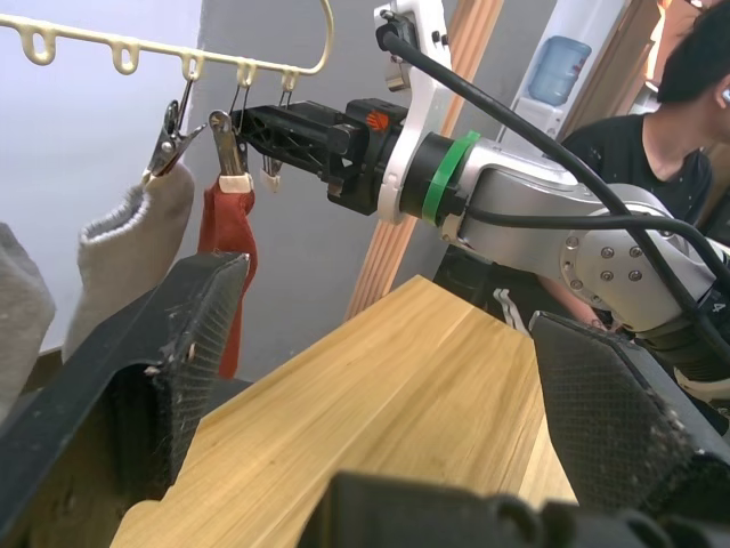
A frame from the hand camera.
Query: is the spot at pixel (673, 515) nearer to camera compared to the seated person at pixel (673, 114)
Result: Yes.
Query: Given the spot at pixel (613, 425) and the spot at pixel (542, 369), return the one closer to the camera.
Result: The spot at pixel (613, 425).
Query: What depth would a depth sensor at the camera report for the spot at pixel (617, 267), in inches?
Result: Approx. 8.2 inches.
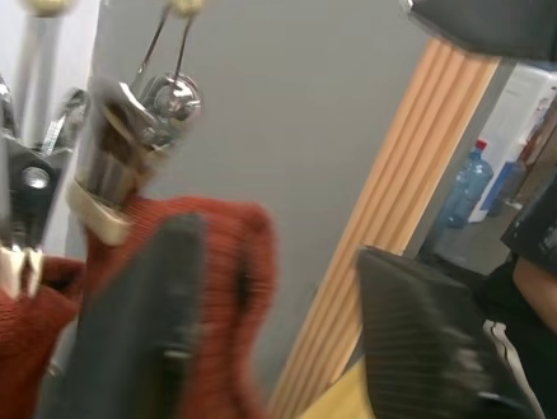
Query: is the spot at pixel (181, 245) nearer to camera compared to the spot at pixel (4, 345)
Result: Yes.
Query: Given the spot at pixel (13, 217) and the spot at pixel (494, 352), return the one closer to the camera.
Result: The spot at pixel (494, 352).
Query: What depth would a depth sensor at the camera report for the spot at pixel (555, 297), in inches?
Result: Approx. 33.7 inches.
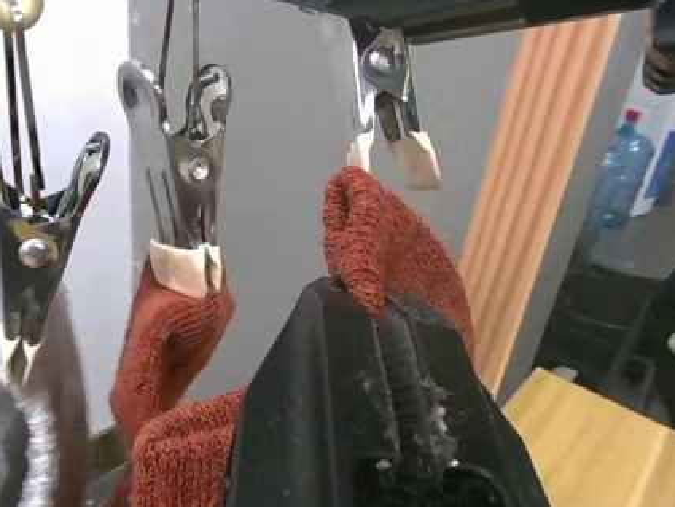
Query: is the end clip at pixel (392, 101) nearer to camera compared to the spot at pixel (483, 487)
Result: No.
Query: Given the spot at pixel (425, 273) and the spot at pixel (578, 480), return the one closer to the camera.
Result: The spot at pixel (425, 273).
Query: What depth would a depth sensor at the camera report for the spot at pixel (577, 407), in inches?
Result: Approx. 18.4 inches.
